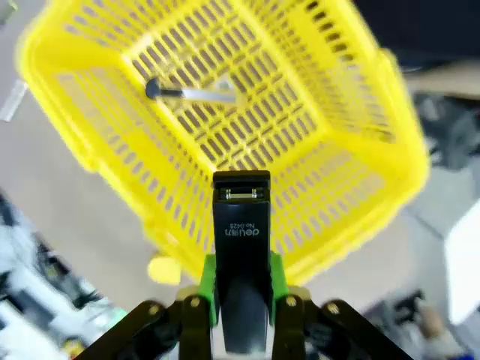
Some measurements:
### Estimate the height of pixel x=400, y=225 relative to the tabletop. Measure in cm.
roughly 0.0 centimetres

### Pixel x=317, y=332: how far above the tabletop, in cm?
roughly 34.0 centimetres

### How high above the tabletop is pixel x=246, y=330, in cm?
roughly 30.4 centimetres

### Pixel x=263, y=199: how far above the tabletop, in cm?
roughly 29.4 centimetres

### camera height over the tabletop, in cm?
roughly 40.1 centimetres

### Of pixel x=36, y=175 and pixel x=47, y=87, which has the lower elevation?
pixel x=36, y=175

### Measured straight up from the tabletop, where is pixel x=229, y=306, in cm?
roughly 30.3 centimetres

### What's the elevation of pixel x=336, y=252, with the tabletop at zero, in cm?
roughly 19.5 centimetres

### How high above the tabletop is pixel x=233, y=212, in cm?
roughly 29.6 centimetres

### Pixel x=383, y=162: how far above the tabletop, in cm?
roughly 15.1 centimetres

